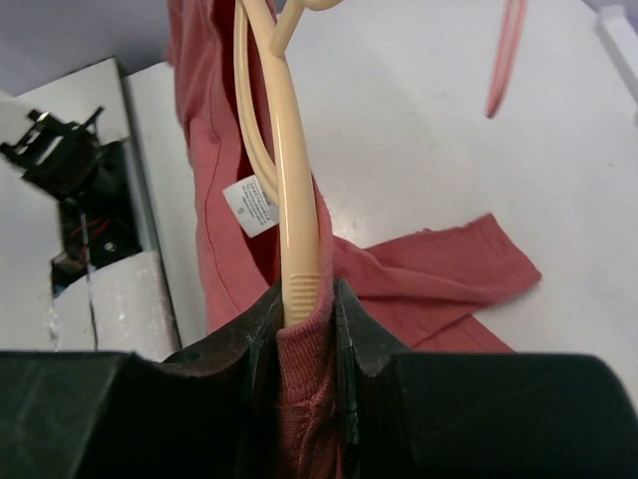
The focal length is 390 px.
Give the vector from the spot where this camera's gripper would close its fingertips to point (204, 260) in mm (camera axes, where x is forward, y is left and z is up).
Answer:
(44, 55, 7)

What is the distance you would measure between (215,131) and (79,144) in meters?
0.323

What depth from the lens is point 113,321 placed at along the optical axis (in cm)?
47.7

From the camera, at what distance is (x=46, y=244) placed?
543 mm

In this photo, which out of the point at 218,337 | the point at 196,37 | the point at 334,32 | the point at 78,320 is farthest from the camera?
the point at 334,32

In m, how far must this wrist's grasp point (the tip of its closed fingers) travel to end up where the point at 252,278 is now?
0.039

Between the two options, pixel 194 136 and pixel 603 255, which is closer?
pixel 194 136

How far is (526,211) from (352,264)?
0.733ft

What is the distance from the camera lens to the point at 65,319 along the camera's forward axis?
0.490 m

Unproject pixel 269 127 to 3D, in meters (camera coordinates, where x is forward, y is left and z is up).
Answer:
(0.163, 0.024, 0.045)

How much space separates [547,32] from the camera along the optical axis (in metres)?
0.573

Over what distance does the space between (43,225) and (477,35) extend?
70.1 centimetres

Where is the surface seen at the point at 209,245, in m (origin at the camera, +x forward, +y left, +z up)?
(0.193, 0.058, -0.005)

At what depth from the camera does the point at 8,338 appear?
0.491 meters

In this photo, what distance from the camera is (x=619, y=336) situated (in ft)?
1.290

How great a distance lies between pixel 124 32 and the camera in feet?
2.119

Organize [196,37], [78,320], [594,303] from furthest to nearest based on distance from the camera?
[78,320] → [594,303] → [196,37]

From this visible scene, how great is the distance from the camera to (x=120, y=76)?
65.9 cm

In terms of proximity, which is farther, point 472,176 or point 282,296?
point 472,176

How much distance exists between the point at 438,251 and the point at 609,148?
261 millimetres

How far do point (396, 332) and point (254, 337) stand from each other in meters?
0.348

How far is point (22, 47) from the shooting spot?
2.038 ft

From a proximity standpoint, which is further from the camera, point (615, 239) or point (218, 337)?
point (615, 239)

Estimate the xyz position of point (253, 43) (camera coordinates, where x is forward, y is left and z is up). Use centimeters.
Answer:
(17.6, 3.3, 8.7)

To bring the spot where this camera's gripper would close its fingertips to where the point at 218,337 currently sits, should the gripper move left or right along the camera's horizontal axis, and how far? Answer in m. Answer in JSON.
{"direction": "left", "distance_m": 0.019}

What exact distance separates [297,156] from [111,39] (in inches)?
27.45

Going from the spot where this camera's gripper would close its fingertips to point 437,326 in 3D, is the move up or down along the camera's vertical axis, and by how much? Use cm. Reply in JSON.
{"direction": "down", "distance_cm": 7.6}
